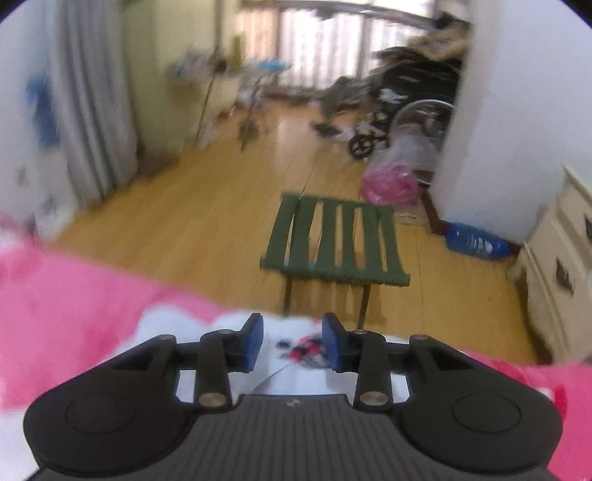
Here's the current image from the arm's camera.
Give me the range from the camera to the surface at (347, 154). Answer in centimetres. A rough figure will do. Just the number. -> 150
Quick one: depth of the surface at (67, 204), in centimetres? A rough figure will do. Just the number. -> 94
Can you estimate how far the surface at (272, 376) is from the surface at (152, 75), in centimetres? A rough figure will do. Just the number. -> 152
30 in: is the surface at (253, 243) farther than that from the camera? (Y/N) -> Y
